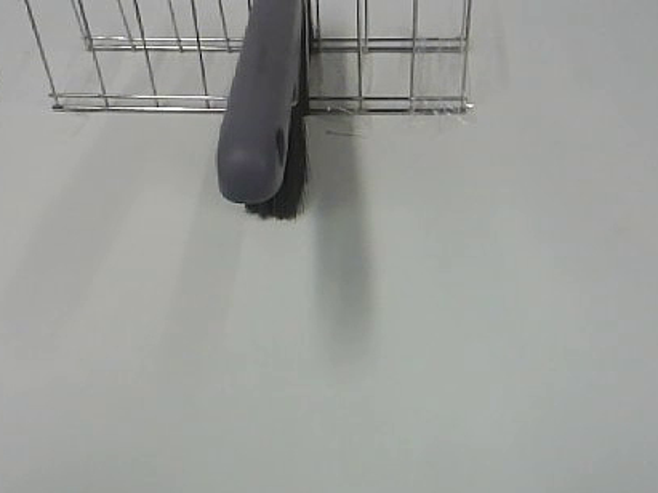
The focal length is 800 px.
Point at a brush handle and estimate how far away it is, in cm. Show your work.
Position in the image: (263, 92)
Edges: (229, 95), (294, 105)
Apparent size = √((294 − 229)² + (105 − 95)²) = 66 px
Actual size ≈ 3.1 cm
Distance from the camera = focal length × actual size ÷ apparent size = 800 × 3.1 ÷ 66 = 37.6 cm
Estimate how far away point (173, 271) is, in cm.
47.7
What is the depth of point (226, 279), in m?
0.471
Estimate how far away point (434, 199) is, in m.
0.514
